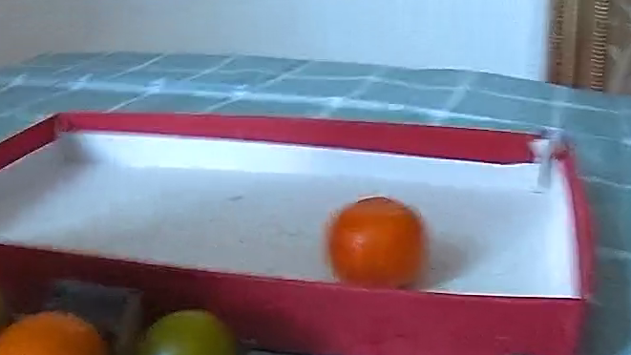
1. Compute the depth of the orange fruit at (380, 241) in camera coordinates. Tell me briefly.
Estimated at 28.6 cm.
